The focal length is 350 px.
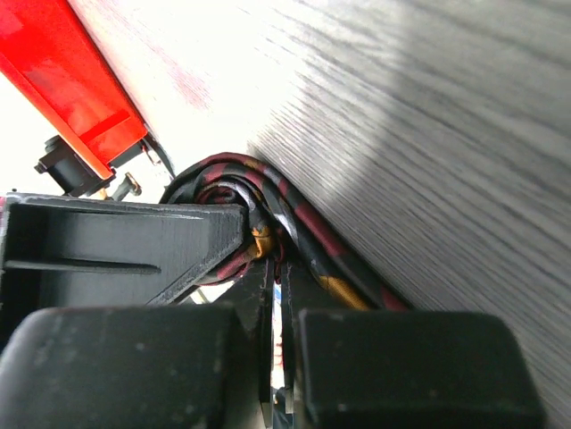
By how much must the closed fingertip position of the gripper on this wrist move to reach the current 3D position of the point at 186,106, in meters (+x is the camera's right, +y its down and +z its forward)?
(-0.047, -0.070, 0.021)

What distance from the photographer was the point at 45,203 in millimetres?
123

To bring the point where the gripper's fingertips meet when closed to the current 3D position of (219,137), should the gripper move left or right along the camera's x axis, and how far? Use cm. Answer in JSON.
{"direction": "left", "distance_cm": 2.6}

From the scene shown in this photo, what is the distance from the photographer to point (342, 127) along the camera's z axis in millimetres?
67

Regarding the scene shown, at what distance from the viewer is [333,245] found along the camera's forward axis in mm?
101

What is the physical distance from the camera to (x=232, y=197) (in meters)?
0.130

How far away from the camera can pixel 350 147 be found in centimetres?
6.9

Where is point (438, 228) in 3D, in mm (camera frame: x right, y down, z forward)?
(27, 3, 61)

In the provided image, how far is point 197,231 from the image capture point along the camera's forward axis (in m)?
0.129

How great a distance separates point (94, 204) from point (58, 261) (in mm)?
24

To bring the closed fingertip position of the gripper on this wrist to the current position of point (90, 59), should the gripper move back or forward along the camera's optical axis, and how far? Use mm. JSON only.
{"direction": "forward", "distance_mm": 174}

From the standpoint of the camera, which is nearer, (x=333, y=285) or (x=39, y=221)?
(x=333, y=285)

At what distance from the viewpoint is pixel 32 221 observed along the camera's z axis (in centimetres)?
12.3

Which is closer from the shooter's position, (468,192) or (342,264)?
(468,192)

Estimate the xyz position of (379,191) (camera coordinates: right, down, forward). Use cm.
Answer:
(1.9, -0.5, 7.0)

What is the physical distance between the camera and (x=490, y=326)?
3.4cm

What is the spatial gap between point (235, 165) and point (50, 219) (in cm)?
7.4

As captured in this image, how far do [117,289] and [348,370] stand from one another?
0.384 ft

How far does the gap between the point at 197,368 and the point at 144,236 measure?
0.336ft

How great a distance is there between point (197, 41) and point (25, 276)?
0.100 m

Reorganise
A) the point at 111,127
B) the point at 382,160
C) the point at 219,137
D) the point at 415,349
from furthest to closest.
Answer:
1. the point at 111,127
2. the point at 219,137
3. the point at 382,160
4. the point at 415,349

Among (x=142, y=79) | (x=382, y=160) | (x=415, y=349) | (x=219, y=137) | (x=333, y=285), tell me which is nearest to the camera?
(x=415, y=349)

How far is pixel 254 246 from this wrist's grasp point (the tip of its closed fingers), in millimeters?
24

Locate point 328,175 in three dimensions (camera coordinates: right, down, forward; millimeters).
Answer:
(10, -9, 85)

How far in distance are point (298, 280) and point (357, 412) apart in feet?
0.239

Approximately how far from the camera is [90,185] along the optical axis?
481 mm

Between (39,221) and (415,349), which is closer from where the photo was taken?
(415,349)
